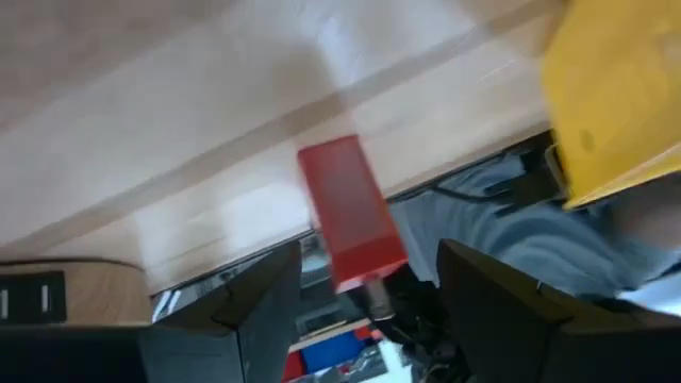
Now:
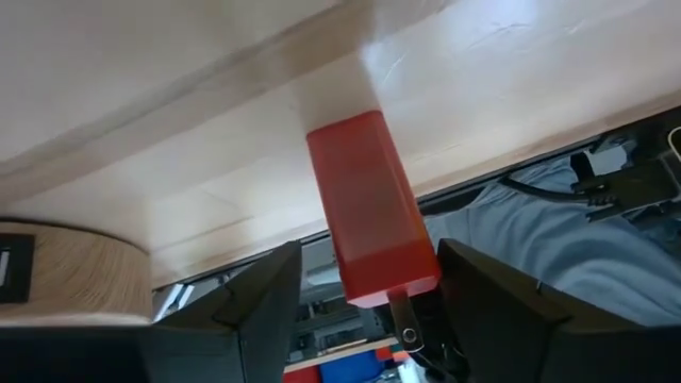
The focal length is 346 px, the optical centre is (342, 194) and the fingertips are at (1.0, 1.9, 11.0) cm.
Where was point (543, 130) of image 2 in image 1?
[460, 148]
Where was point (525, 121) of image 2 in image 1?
[448, 143]
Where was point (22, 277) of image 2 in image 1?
[60, 303]
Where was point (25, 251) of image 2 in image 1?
[58, 283]
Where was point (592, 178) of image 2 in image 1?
[498, 183]
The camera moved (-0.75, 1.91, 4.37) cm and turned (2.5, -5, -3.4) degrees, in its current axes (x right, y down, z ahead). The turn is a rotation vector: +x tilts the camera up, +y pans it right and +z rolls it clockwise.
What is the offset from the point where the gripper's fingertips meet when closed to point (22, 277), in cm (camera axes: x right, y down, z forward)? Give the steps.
Same point in image 1: (60, 303)
Lens distortion: small
Corrected for the turn = (60, 303) rotated by (-2.5, 5, 3.4) degrees = (98, 297)
Disparity in x = 98 - 22 = 76 px
Pixels from centre = 98 - 342 = -244 px
Depth = (focal length × move right - pixels from centre × move ahead) / disparity = (346 × (-0.75) - (-244) × 4.37) / 76 = (-259.5 - (-1066.28)) / 76 = 806.78 / 76 = 10.6 cm
Right of the camera = (x - centre x) × depth / focal length = (22 - 342) × 10.6 / 346 = -9.8 cm
Down from the camera = (y - centre y) × depth / focal length = (277 - 194) × 10.6 / 346 = 2.5 cm
Offset = (right, down, depth) - fingertips = (-9.8, 2.5, 10.6) - (1.0, 1.9, 11.0) = (-10.8, 0.6, -0.4) cm
Between the fingers? no
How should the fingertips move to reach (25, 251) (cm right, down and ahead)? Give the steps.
Same point in image 1: (58, 283)
Lens distortion: small
Corrected for the turn = (58, 283) rotated by (-2.5, 5, 3.4) degrees = (98, 278)
Disparity in x = 98 - 25 = 73 px
Pixels from centre = 98 - 342 = -244 px
Depth = (focal length × move right - pixels from centre × move ahead) / disparity = (346 × (-0.75) - (-244) × 4.37) / 73 = (-259.5 - (-1066.28)) / 73 = 806.78 / 73 = 11.1 cm
Right of the camera ≈ -10.4 cm
Down from the camera ≈ 1.8 cm
Offset = (right, down, depth) - fingertips = (-10.4, 1.8, 11.1) - (1.0, 1.9, 11.0) = (-11.4, -0.1, 0.1) cm
Between the fingers? no
